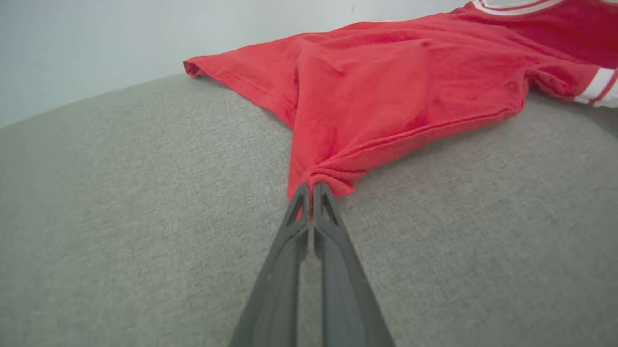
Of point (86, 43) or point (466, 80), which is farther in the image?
point (86, 43)

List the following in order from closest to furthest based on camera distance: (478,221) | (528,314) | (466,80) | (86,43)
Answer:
(528,314)
(478,221)
(466,80)
(86,43)

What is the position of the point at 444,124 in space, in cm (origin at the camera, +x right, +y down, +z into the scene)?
(8.7, -3.2, 15.2)

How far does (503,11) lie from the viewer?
244 millimetres

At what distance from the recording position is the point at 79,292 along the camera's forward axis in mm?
112

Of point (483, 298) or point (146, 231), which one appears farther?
point (146, 231)

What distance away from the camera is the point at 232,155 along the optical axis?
0.532 ft

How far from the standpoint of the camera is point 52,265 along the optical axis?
122 mm

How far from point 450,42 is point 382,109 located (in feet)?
0.43

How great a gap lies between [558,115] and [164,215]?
0.29 m

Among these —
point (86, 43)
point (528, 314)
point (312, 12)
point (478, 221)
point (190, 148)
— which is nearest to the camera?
point (528, 314)

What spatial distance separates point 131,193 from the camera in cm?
14.8

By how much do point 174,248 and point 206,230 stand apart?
18 millimetres

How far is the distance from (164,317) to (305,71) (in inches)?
6.83

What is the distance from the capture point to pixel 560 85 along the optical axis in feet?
0.58

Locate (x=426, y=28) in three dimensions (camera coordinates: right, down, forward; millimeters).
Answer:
(126, -156, 247)

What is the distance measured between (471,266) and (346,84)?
14.1cm

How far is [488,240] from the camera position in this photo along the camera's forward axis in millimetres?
121

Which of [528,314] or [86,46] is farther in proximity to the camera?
[86,46]

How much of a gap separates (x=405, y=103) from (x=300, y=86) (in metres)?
0.08

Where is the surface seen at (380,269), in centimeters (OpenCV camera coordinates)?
(3.4, 4.6, 11.4)

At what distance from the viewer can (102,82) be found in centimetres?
39.0

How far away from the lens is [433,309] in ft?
0.34
